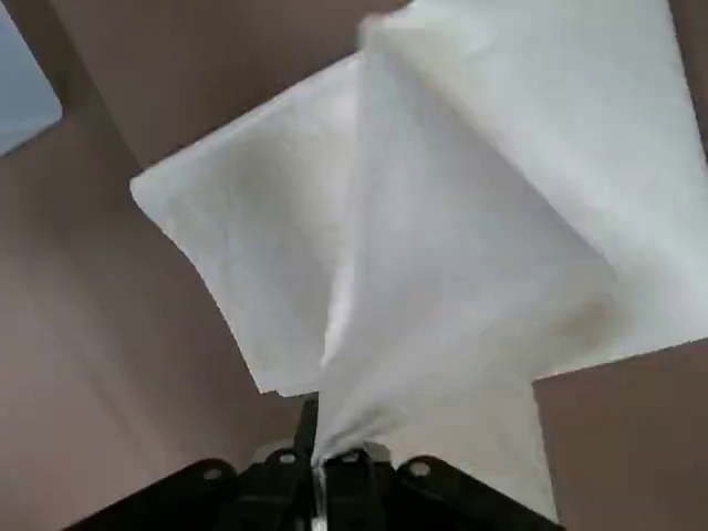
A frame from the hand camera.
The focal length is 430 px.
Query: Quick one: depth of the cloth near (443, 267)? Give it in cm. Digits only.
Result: 24.5
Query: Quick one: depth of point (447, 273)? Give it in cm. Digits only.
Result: 24.5
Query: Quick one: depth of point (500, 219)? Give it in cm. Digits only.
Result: 25.6
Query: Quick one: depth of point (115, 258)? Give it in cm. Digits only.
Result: 41.0
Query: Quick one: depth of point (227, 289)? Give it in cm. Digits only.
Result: 38.1
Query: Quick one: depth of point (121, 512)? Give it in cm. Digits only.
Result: 8.9
